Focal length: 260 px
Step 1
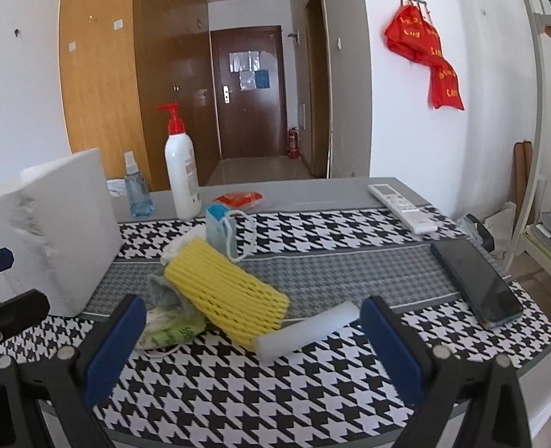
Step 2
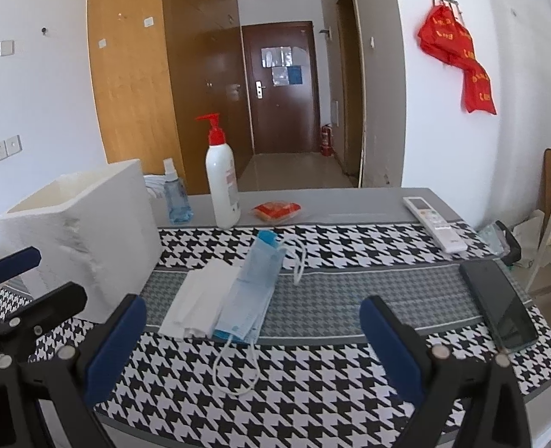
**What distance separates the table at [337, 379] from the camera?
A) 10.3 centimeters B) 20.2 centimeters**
B) 20.2 centimeters

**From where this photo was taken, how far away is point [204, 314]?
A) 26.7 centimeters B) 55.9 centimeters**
A) 26.7 centimeters

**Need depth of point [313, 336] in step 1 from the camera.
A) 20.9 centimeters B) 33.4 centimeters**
A) 20.9 centimeters

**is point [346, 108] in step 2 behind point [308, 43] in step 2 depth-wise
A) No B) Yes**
A) No

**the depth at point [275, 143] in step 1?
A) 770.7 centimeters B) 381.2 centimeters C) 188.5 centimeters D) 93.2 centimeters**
B) 381.2 centimeters

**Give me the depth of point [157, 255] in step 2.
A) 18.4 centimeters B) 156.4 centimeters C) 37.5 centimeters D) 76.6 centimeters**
C) 37.5 centimeters

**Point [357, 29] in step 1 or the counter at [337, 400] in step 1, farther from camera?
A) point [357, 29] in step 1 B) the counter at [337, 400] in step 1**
A) point [357, 29] in step 1

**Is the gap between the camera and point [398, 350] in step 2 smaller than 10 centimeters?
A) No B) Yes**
B) Yes

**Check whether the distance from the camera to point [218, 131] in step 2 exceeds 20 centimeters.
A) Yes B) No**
A) Yes

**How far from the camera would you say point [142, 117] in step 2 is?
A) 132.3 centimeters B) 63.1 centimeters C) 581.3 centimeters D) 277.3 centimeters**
A) 132.3 centimeters

